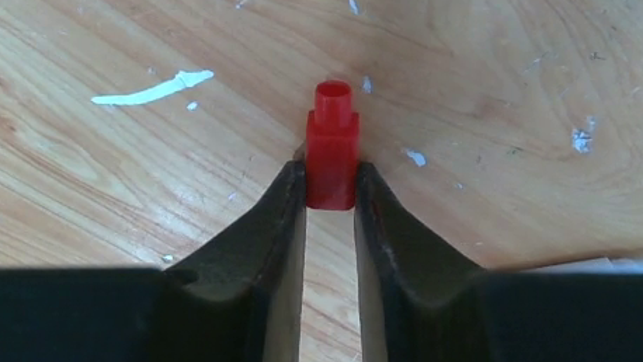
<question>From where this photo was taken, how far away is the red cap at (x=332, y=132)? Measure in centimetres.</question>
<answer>About 13.2 cm from the camera.</answer>
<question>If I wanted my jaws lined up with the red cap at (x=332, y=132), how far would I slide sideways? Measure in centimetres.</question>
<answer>Best guess: 0.6 cm right.</answer>
